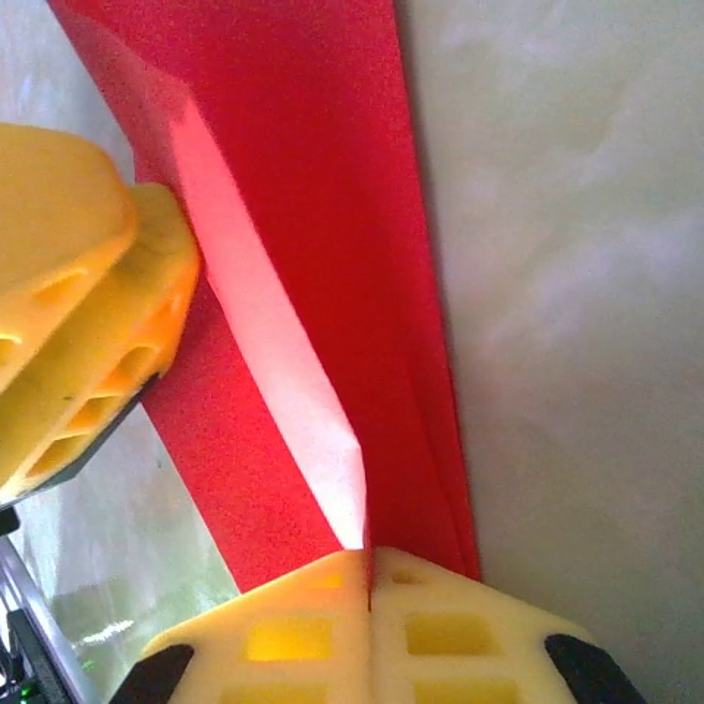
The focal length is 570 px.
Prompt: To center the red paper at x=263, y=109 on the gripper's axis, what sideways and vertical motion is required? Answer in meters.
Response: 0.017m to the left / 0.069m up

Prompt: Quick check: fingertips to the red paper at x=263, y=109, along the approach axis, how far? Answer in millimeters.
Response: ~34mm

